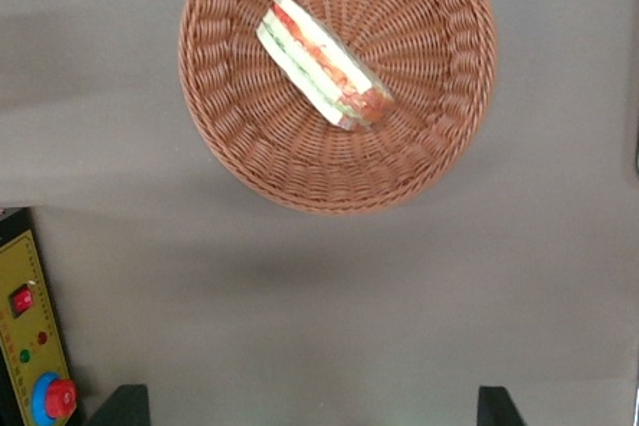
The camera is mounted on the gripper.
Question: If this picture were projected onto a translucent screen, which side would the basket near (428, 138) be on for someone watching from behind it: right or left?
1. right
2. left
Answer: 2.

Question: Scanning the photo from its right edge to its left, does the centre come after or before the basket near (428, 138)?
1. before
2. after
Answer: 2.

